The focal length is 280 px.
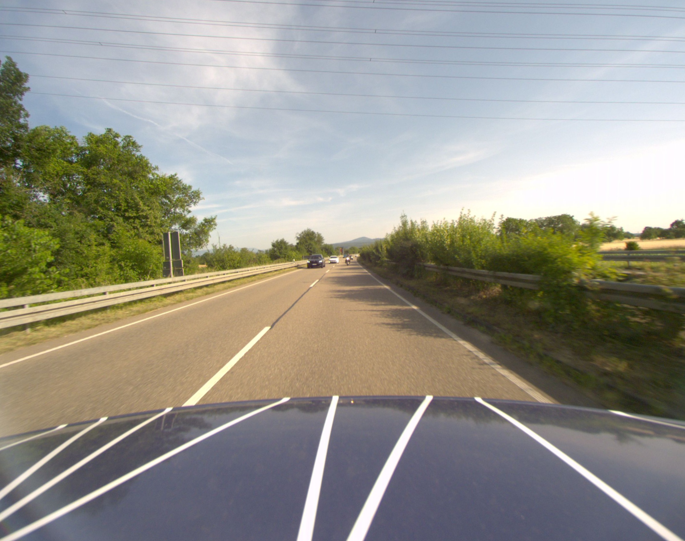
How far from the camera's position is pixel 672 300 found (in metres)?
3.32

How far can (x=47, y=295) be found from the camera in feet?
28.1

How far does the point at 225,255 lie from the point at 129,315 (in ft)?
66.8

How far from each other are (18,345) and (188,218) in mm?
35681

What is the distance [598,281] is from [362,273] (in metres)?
19.2

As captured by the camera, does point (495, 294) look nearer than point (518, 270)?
No

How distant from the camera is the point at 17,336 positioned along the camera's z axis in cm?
579

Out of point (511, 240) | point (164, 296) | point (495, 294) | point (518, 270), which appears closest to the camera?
point (518, 270)

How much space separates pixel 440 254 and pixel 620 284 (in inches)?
204

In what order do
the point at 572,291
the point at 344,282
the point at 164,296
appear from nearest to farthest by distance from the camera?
the point at 572,291, the point at 164,296, the point at 344,282

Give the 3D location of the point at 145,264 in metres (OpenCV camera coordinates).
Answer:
(-10.83, -0.32, 14.96)

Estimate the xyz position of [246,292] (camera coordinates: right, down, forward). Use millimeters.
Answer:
(-4713, 1053, 13552)

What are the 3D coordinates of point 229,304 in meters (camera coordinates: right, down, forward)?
(-4.23, 1.24, 10.30)

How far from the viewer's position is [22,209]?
1512 cm

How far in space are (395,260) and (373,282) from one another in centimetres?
259

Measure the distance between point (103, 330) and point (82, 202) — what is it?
27.8 m

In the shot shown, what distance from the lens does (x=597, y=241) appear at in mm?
4891

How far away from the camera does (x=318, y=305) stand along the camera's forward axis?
9406 mm

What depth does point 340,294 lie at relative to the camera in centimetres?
1193

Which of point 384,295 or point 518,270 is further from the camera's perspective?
point 384,295

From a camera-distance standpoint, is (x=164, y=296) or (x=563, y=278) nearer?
(x=563, y=278)

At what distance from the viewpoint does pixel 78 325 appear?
273 inches

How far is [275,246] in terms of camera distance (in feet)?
181
